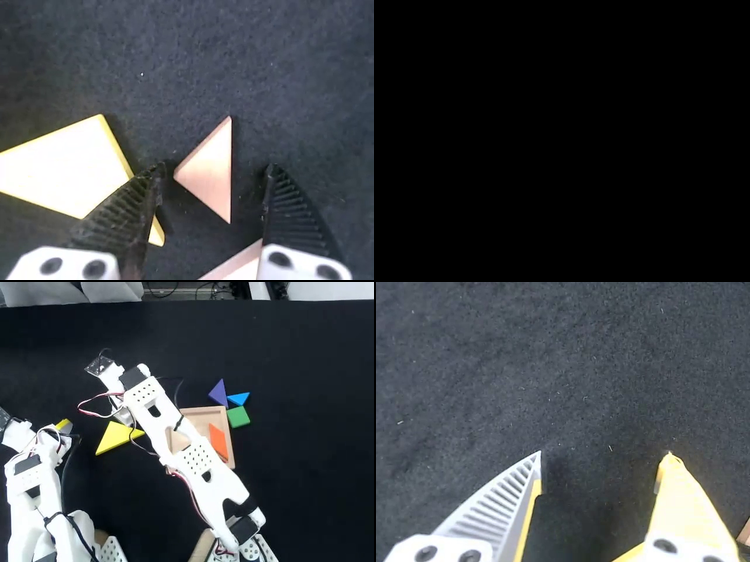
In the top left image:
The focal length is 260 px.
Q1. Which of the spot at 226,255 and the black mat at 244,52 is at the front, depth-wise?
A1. black mat at 244,52

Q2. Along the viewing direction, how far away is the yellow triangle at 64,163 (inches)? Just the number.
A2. 4.8

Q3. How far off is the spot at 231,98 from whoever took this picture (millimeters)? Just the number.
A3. 115

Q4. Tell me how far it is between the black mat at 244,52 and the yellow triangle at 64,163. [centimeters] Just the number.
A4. 9.3

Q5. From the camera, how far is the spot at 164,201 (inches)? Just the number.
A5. 5.3

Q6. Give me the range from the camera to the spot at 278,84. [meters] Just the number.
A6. 0.113

